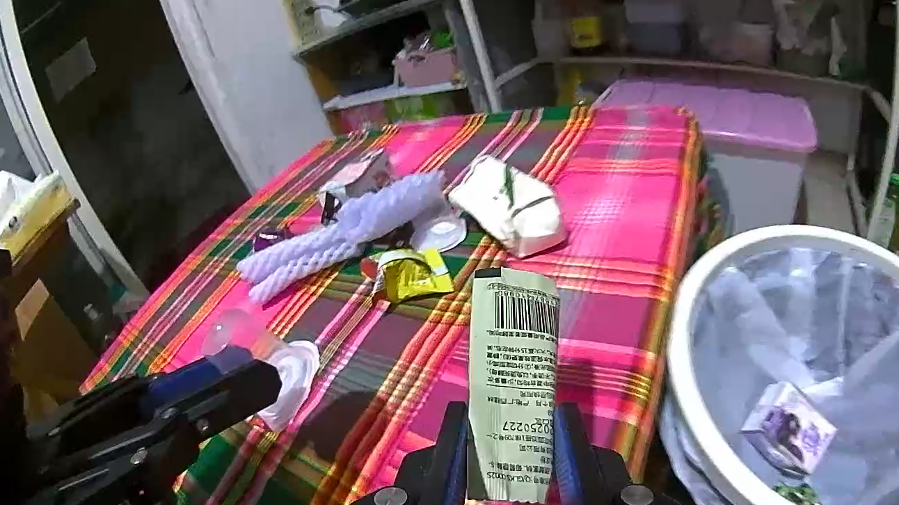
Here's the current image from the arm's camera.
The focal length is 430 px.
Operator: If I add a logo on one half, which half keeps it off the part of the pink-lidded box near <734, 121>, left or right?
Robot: Left.
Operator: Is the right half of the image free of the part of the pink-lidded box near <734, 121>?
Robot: No.
